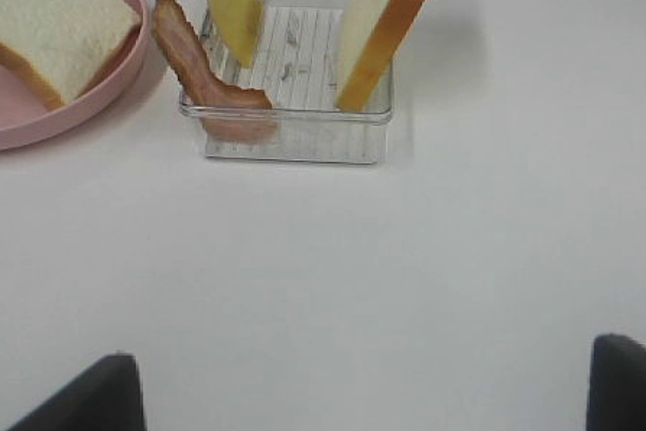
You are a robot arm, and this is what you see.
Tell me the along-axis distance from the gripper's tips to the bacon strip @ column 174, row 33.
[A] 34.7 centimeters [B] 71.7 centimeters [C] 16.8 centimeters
A
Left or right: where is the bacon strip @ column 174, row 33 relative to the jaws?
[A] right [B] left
B
